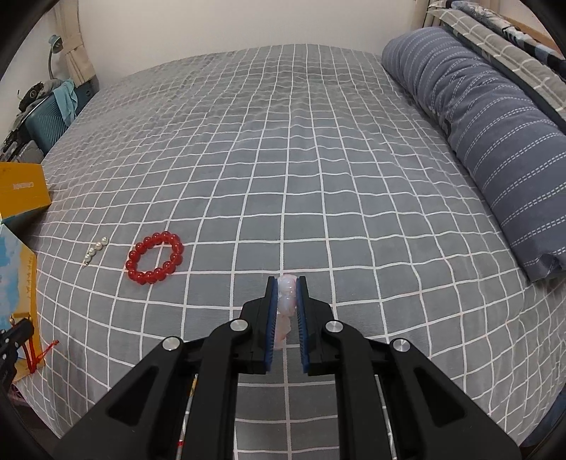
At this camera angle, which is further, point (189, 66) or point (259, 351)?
point (189, 66)

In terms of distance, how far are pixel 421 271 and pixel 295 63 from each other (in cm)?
75.6

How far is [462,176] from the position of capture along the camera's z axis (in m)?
0.32

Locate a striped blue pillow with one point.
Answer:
(495, 134)

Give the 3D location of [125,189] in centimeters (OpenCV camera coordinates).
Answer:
(-28.6, -7.1, 29.9)

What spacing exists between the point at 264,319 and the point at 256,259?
0.495 ft

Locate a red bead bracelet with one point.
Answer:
(154, 257)

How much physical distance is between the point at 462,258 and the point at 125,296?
0.41m

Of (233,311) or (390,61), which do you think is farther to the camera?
(390,61)

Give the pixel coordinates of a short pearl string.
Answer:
(95, 249)

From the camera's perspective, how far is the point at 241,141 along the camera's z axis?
0.37 meters

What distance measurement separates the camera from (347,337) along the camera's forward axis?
0.07 meters

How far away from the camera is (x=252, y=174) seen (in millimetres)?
310

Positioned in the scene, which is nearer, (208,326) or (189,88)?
(208,326)

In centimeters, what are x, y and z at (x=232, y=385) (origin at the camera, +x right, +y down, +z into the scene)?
(-1.6, 4.3, 4.8)

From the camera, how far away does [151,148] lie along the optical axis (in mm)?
371

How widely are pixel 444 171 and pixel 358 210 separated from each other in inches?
9.22

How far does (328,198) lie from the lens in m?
0.28

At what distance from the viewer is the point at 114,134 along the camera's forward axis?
0.45 meters

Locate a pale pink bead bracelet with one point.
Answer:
[285, 301]

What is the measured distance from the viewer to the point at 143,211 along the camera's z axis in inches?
10.58
